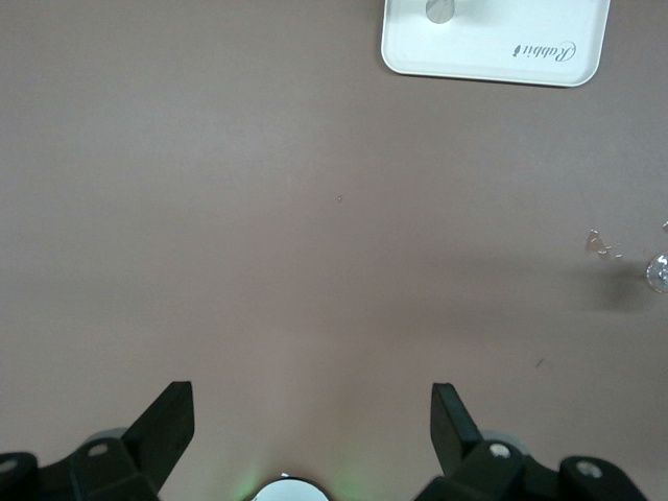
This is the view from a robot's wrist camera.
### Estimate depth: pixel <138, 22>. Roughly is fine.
59 cm

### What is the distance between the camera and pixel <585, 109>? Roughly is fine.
59 cm

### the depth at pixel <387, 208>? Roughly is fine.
62 cm

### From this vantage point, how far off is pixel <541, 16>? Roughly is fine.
57 cm

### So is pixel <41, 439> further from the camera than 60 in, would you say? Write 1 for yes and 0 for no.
0

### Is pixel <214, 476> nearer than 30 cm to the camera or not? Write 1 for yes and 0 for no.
0

